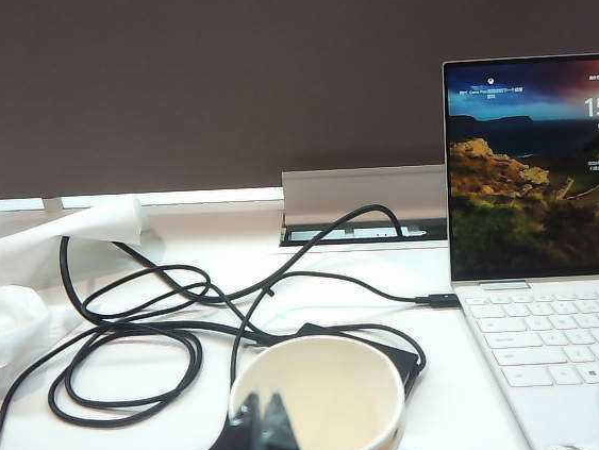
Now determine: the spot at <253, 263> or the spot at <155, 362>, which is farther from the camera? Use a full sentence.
For the spot at <253, 263> versus the spot at <155, 362>, the deeper object is the spot at <253, 263>.
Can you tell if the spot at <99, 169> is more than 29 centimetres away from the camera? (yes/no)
Yes
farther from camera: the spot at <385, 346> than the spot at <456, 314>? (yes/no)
No
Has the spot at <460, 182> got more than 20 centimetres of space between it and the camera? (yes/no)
Yes
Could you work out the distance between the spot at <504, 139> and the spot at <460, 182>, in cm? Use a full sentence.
The spot at <504, 139> and the spot at <460, 182> are 5.3 centimetres apart.
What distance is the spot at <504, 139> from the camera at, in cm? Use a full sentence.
In this image, the depth of the spot at <504, 139> is roughly 42.0 centimetres.
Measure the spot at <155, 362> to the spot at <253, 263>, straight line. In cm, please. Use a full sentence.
The actual distance between the spot at <155, 362> and the spot at <253, 263> is close to 15.7 centimetres.
